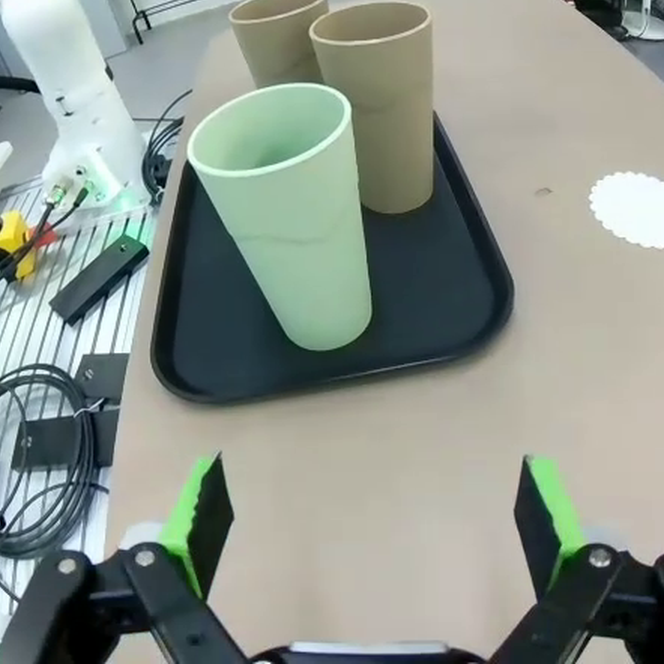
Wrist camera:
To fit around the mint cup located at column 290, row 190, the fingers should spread 7cm.
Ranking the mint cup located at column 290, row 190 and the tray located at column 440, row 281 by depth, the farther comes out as the tray.
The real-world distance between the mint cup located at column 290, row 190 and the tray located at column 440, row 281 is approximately 17cm.
